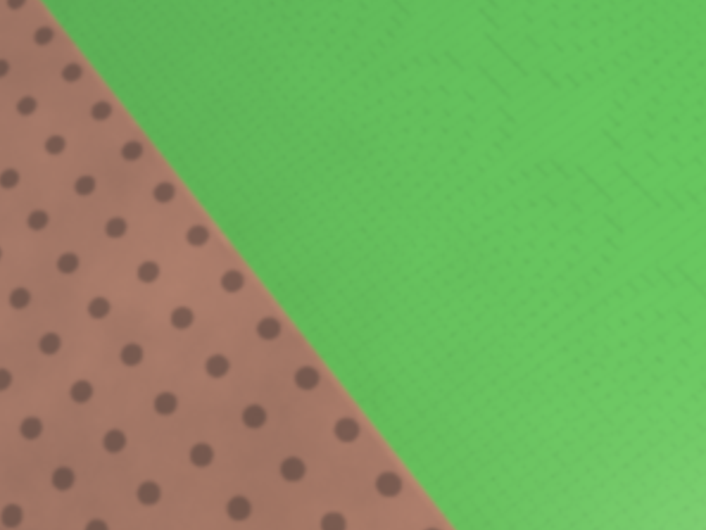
Measure how far the surface at <650, 438> and the surface at <350, 295> are from each other. Give it in cm.
Answer:
32.9cm
How far is the surface at <685, 241> from the surface at <350, 276>? Give it in cm.
Answer:
34.1cm
Between the surface at <169, 193> and the surface at <350, 295>, how much farther out is the latter? Give it in cm.
Answer:
78.6cm
The surface at <481, 274>: more than 200cm from the lens or not?
Answer:
no
Compare the depth of the surface at <685, 241> and the surface at <146, 452>. Which is farther?
Answer:
the surface at <685, 241>
What's the depth of the surface at <350, 276> in this frame? Give it in cm.
Answer:
108.0cm
Q: distance between the surface at <146, 452> and the surface at <169, 193>? Give it in cm.
Answer:
7.8cm
